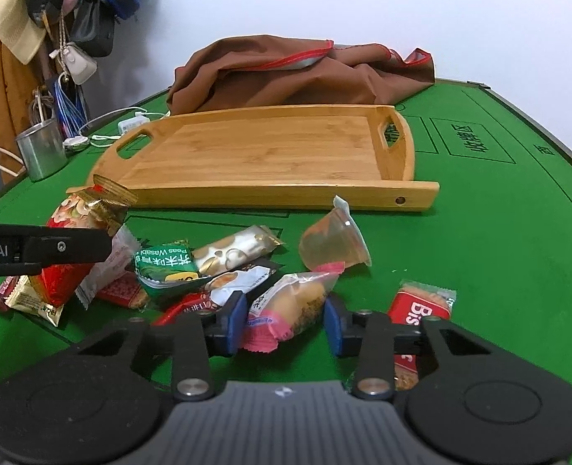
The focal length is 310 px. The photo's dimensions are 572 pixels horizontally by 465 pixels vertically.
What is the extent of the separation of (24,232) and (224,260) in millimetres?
131

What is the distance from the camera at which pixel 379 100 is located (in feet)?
1.507

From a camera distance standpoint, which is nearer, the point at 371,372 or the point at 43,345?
the point at 371,372

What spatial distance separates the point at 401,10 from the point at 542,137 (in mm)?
543

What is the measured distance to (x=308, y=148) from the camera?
346 millimetres

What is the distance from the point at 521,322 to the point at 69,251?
0.252 metres

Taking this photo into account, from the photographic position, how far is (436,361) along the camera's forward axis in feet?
0.215

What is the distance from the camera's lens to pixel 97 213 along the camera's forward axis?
0.157m

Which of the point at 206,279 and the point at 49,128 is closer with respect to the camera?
the point at 206,279

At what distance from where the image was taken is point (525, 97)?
68.0 cm

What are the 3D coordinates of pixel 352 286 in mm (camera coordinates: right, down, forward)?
(42, 34, 193)

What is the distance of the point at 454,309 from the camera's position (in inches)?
6.58

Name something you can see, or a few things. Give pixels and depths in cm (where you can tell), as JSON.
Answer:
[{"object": "cream-and-brown bar", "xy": [234, 251], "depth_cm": 20.9}, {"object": "red biscuit packet", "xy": [417, 311]}, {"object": "clear pastry packet", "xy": [288, 307]}, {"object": "tipped jelly cup", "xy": [334, 240], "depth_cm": 17.3}]

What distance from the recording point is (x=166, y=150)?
395mm

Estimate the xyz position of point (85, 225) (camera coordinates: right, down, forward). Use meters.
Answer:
(-0.115, -0.003, 0.151)

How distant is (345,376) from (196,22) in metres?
1.060

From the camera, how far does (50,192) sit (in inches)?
14.69

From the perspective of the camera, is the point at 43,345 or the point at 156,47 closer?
the point at 43,345
